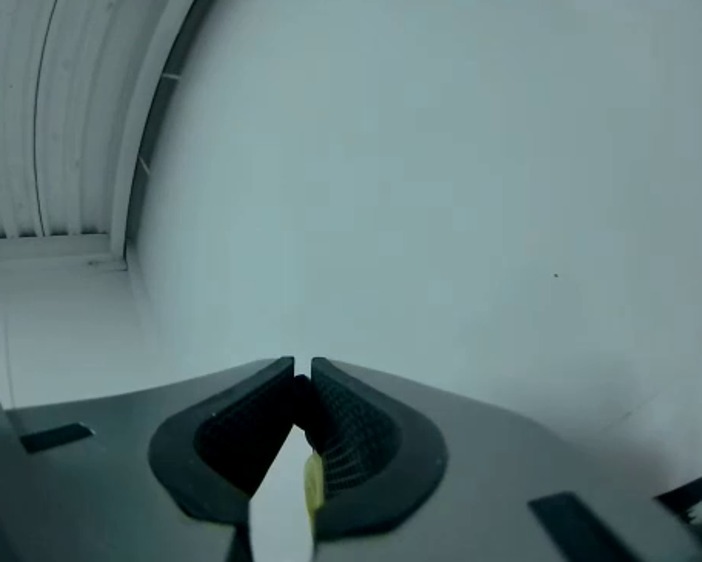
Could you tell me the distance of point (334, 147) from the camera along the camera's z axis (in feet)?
1.11

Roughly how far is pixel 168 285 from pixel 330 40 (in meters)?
1.03

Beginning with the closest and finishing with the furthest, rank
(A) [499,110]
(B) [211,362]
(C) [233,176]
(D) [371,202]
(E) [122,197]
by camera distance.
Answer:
1. (A) [499,110]
2. (D) [371,202]
3. (C) [233,176]
4. (B) [211,362]
5. (E) [122,197]

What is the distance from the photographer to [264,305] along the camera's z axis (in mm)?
488

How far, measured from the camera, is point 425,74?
24.4 cm

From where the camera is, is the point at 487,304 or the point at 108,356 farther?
the point at 108,356

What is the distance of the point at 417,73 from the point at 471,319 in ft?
1.09

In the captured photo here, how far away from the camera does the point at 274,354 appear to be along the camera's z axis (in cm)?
49.3

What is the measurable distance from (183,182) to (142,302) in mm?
966

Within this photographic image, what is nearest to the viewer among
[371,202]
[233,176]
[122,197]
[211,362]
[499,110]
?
[499,110]

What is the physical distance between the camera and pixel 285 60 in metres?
0.35

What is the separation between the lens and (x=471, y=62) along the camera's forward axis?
0.21 m

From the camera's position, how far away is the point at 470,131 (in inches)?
9.42

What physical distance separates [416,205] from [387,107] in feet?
0.50

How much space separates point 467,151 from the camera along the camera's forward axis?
247 millimetres

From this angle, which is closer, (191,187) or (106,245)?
(191,187)

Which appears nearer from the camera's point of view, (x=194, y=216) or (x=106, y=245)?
(x=194, y=216)

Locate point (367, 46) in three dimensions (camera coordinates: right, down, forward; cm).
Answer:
(4.4, -36.9, 26.9)

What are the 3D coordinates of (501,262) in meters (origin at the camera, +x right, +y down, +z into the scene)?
(0.174, -0.018, 0.253)

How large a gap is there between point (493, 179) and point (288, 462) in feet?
2.42

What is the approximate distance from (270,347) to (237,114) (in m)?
0.58

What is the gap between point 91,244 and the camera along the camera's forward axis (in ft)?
3.20

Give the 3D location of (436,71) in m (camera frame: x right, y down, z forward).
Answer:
(0.127, -0.270, 0.236)
